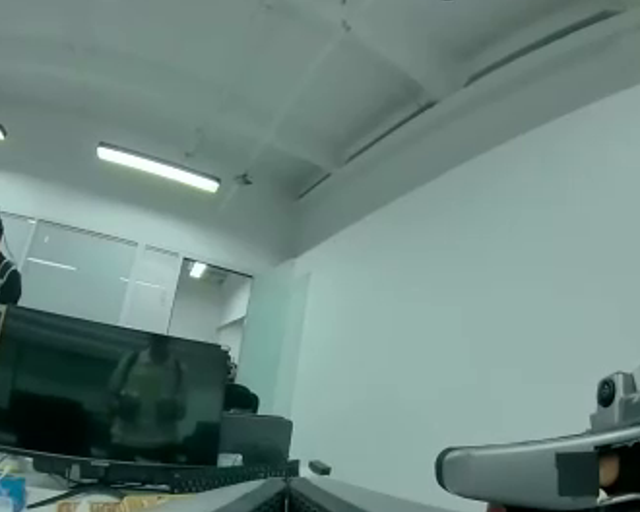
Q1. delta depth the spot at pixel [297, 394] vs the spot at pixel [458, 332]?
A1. 0.81 m

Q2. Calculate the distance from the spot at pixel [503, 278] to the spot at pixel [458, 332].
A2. 0.35 m

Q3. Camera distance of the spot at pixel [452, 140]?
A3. 2.13 m

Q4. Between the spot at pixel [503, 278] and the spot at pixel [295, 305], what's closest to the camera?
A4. The spot at pixel [503, 278]

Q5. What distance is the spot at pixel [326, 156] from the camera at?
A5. 3.35 m

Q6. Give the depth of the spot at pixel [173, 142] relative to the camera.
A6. 3.15 m

